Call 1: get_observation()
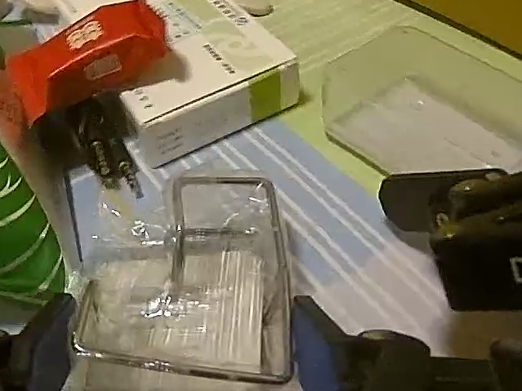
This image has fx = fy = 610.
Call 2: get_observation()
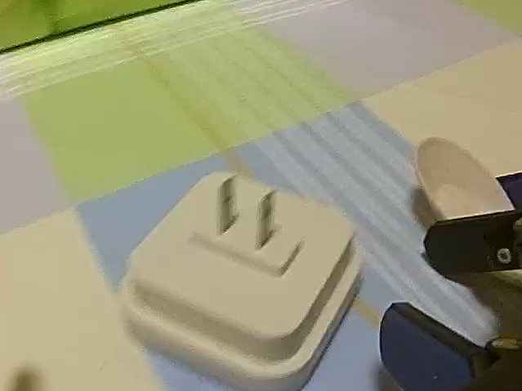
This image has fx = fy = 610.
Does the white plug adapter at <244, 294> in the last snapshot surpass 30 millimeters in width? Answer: yes
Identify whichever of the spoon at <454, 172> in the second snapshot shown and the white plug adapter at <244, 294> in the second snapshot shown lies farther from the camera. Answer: spoon
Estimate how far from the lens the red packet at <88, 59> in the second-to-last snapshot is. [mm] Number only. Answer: 229
